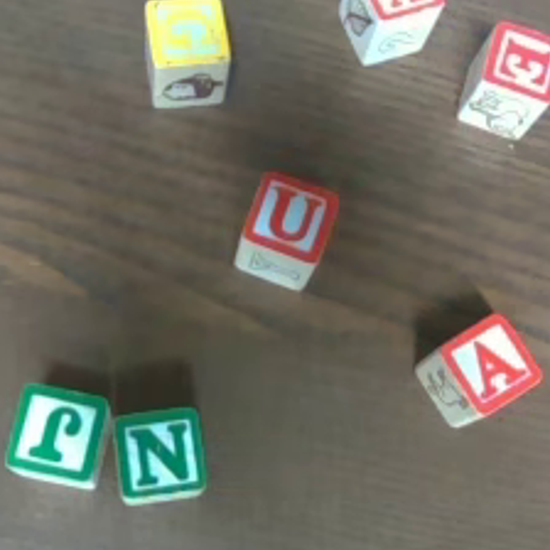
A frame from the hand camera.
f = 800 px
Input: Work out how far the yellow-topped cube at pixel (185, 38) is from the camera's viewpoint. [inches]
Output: About 12.1 inches
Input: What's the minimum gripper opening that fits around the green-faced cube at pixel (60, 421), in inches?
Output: About 1.2 inches
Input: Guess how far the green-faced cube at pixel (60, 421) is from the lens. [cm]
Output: About 27.3 centimeters
